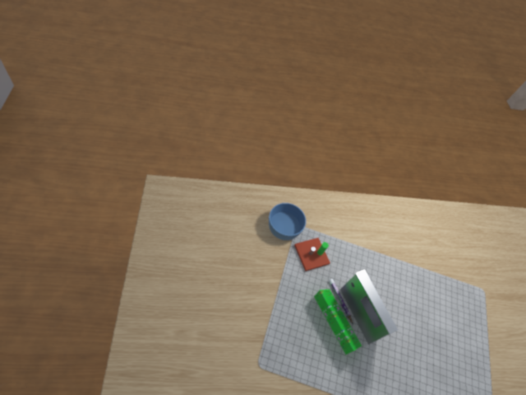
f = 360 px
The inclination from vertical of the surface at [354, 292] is 0°.
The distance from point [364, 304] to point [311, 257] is 16.2 cm.
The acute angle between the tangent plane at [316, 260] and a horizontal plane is 0°.
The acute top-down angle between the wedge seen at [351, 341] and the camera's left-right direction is 64°.
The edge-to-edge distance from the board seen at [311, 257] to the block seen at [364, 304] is 6.3 cm.
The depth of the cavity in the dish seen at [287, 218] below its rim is 3.4 cm.
